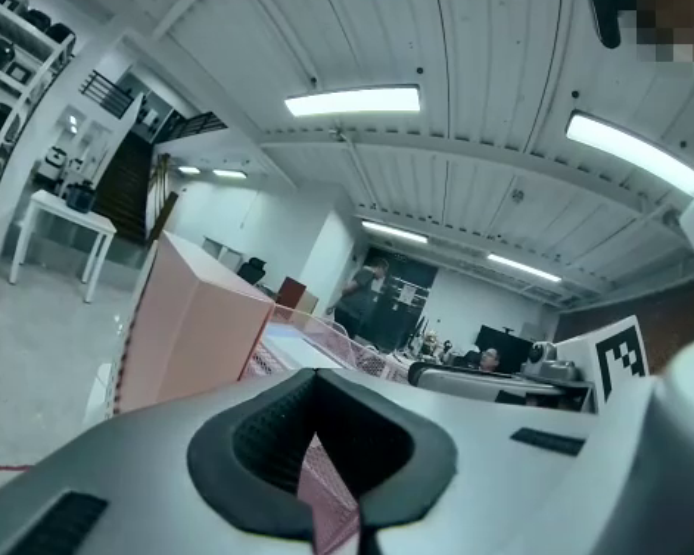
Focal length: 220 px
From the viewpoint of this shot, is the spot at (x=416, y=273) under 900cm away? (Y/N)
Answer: Y
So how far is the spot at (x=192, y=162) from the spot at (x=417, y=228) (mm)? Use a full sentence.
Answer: The segment joining the spot at (x=192, y=162) and the spot at (x=417, y=228) has a length of 5141mm.
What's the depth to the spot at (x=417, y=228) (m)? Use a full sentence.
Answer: From the lens, the spot at (x=417, y=228) is about 3.789m away.
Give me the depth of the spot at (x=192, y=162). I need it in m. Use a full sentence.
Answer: The z-distance from the camera to the spot at (x=192, y=162) is 4.006m.
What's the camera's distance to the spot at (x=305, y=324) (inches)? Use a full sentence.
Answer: The spot at (x=305, y=324) is at a depth of 17.6in.
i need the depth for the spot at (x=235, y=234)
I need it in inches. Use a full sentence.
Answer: The camera is separated from the spot at (x=235, y=234) by 158.0in.
